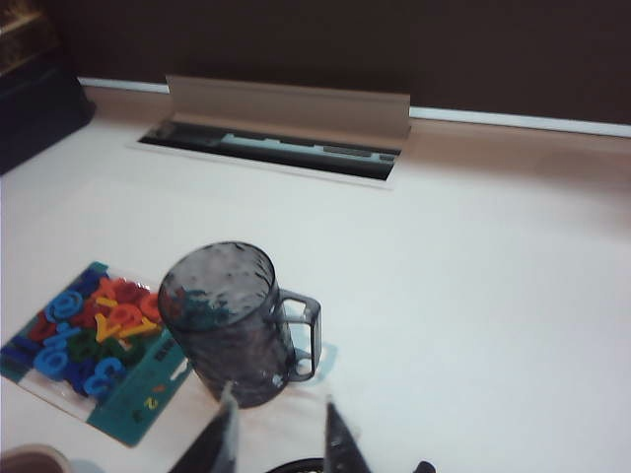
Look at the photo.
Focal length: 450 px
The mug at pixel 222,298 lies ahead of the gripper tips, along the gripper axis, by 0.20 m.
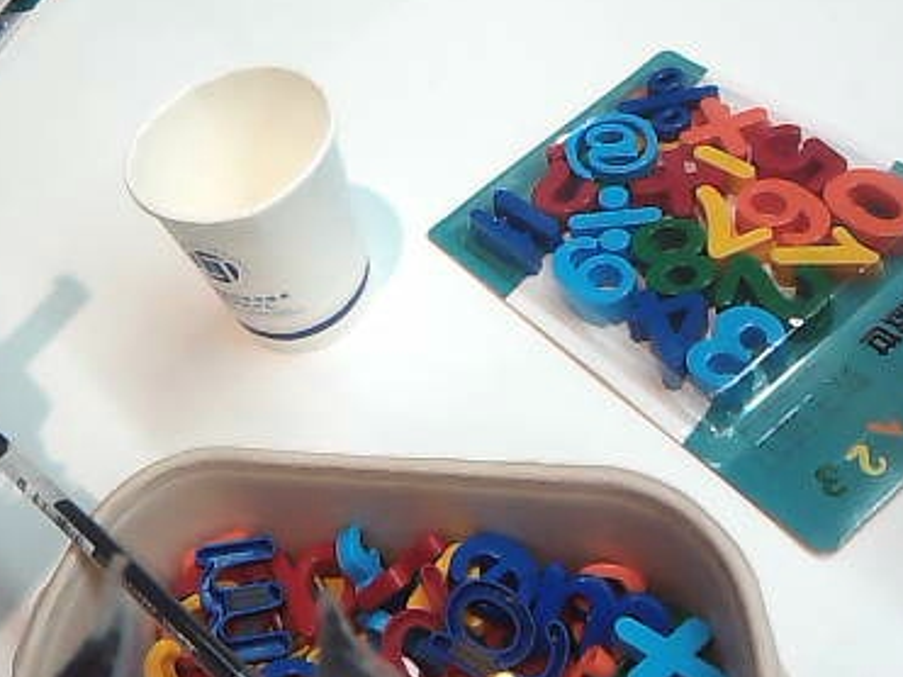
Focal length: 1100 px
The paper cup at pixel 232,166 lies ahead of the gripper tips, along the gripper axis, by 0.29 m.
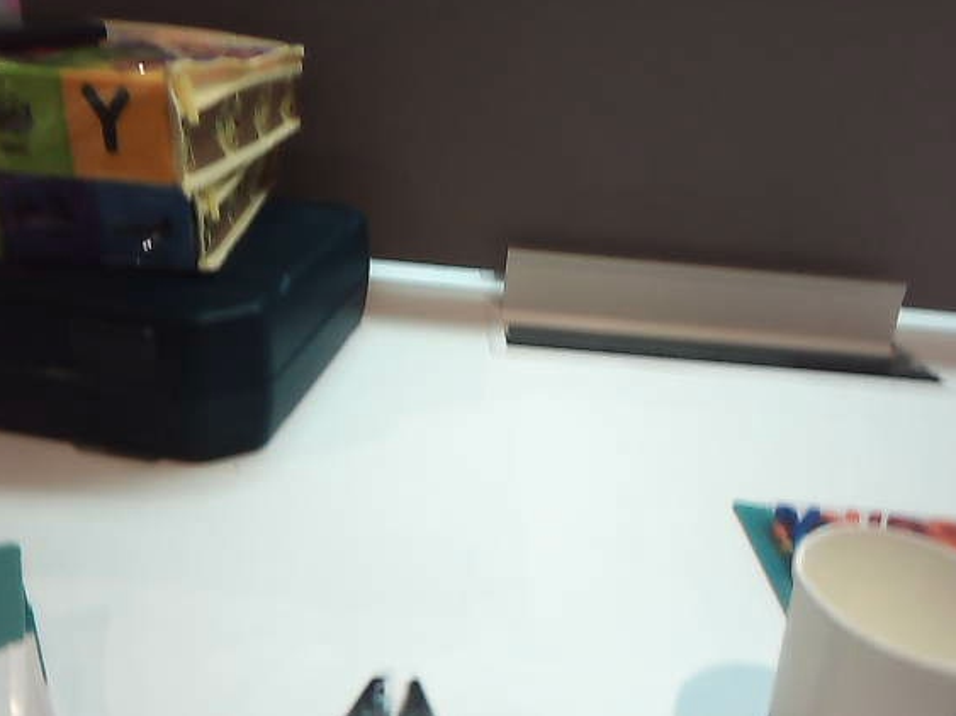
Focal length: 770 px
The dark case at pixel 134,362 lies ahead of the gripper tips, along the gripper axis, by 0.30 m.
